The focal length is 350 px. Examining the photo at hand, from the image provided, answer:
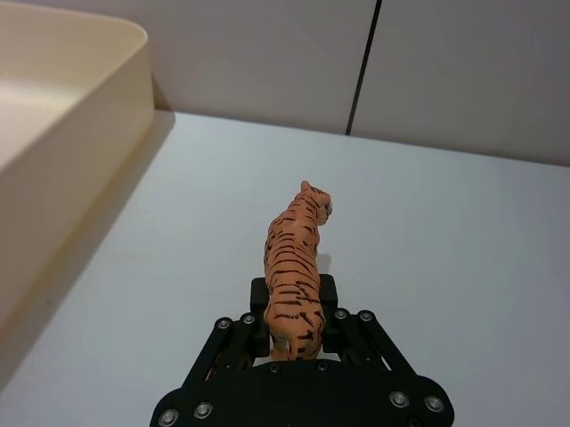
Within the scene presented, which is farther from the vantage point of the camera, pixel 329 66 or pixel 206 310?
pixel 329 66

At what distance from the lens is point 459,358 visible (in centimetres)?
20.4

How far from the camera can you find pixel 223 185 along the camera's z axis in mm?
288

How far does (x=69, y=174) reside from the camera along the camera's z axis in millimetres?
208

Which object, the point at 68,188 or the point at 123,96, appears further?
the point at 123,96

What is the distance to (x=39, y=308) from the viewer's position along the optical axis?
0.198m

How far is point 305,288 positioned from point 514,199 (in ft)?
0.855

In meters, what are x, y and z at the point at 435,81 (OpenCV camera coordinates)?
(0.140, -0.124, 0.326)

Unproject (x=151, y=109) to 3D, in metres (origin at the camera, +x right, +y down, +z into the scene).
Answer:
(-0.120, -0.092, 0.309)

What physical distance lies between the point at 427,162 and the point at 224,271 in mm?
228

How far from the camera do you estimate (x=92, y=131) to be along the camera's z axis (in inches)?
8.65

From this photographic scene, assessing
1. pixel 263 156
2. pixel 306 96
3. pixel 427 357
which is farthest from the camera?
pixel 306 96

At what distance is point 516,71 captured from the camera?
31.3cm

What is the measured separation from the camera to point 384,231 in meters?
0.275

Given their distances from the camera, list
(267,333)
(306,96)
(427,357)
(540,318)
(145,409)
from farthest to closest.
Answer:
1. (306,96)
2. (540,318)
3. (427,357)
4. (145,409)
5. (267,333)

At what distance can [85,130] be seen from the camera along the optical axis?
0.695ft

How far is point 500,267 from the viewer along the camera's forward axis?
0.842ft

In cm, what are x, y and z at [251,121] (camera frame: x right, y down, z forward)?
(-3.7, -9.8, 37.2)

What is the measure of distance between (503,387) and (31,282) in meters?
0.271

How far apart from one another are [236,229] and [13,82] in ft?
0.948

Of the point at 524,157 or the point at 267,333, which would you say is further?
the point at 524,157

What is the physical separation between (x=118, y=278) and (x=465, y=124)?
34.1cm

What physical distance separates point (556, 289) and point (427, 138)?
18.4cm
